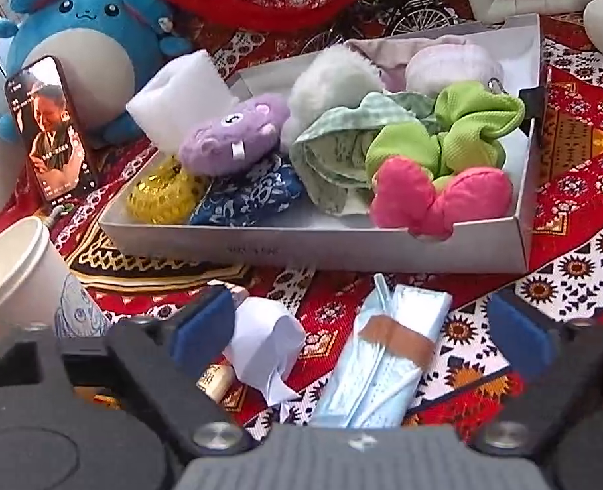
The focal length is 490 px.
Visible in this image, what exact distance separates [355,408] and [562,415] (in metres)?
0.132

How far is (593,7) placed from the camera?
0.266 meters

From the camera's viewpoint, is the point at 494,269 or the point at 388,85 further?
the point at 388,85

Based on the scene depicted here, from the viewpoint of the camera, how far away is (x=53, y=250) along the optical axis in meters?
0.249

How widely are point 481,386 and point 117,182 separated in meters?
0.423

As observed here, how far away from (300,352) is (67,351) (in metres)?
0.161

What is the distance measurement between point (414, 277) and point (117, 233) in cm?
22.3

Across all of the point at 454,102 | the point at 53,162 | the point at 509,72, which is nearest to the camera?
the point at 454,102

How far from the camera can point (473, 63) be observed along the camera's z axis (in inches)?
10.87

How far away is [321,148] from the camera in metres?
0.280

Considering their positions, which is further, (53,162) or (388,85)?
(53,162)

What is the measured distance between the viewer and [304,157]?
29.2cm

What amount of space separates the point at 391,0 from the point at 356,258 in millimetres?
333

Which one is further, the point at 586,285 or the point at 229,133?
the point at 229,133

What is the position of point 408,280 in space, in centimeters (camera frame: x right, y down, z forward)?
(5.2, 1.8, 23.7)

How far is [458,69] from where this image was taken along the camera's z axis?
27.6 centimetres

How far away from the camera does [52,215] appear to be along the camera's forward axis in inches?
19.39

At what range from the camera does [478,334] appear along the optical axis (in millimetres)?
199

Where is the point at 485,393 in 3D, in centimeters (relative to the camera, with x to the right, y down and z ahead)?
(6.9, 6.0, 17.8)

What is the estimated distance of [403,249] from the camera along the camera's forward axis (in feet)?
0.733

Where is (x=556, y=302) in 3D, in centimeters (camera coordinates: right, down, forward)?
(10.6, 2.7, 18.8)

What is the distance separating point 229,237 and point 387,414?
0.140 m

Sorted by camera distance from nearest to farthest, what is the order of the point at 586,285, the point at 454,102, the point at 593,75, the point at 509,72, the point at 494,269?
the point at 586,285
the point at 494,269
the point at 454,102
the point at 593,75
the point at 509,72
